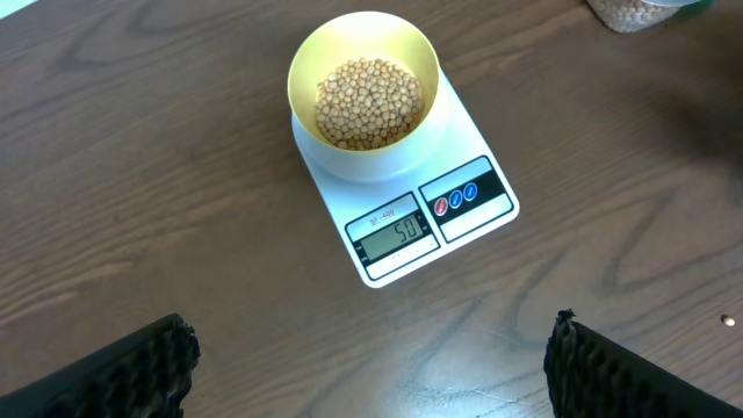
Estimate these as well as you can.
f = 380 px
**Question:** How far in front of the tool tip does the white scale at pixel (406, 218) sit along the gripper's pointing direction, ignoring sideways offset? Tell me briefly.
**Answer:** 0.221 m more.

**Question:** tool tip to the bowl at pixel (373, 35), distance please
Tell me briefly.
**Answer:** Close to 0.284 m.

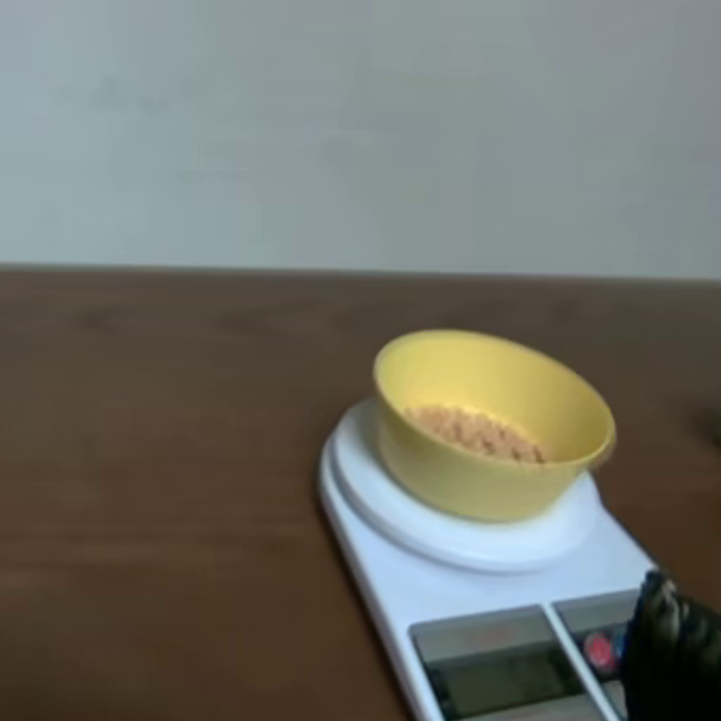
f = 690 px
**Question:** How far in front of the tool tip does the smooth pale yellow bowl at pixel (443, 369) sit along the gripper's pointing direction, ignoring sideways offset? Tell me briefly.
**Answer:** 0.284 m more.

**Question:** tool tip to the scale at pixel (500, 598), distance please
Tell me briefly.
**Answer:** Close to 0.235 m.

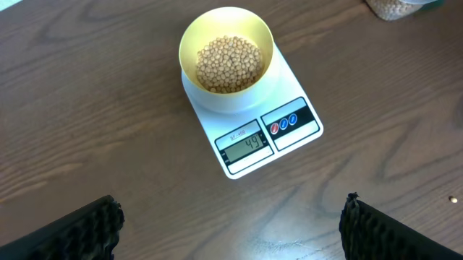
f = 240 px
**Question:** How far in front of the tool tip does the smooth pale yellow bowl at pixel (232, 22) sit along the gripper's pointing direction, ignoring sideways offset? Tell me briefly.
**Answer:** 0.276 m more.

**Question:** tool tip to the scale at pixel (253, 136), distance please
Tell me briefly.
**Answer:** Close to 0.237 m.

